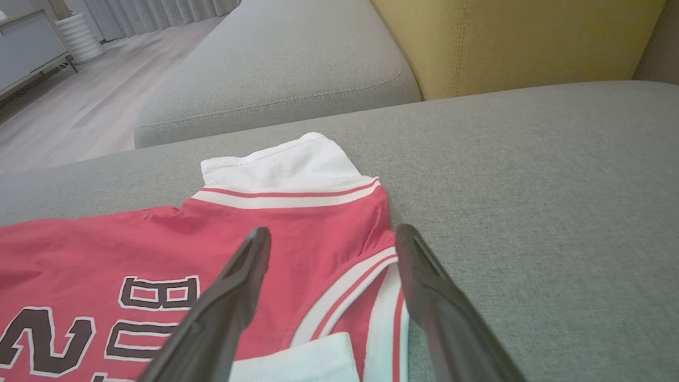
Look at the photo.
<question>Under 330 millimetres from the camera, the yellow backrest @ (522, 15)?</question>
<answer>No</answer>
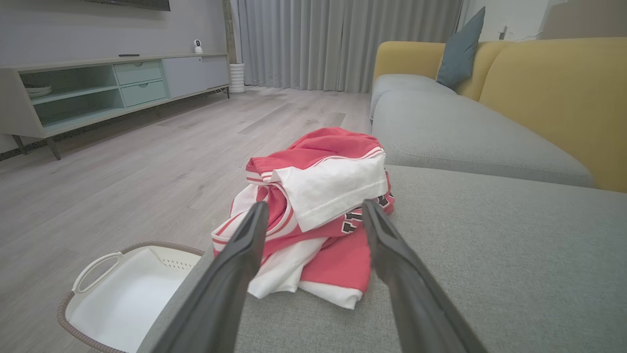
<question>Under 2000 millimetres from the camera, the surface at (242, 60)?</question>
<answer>No</answer>
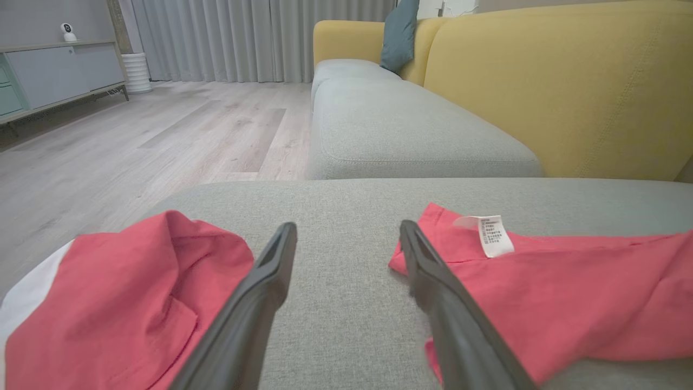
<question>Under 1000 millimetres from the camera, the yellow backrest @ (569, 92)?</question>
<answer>Yes</answer>
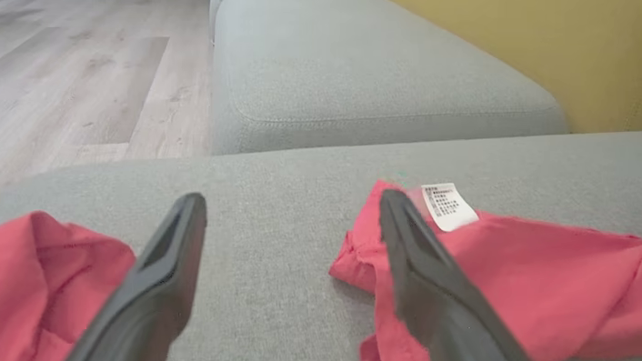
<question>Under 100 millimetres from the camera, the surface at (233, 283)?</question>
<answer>No</answer>
